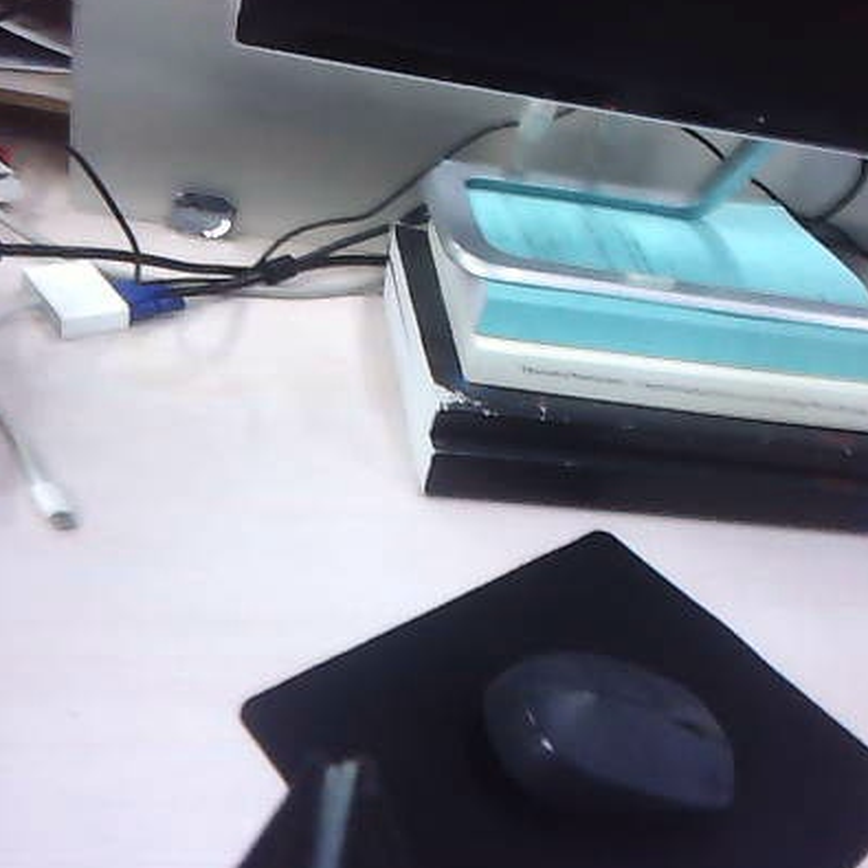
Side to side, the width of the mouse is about 59 mm.
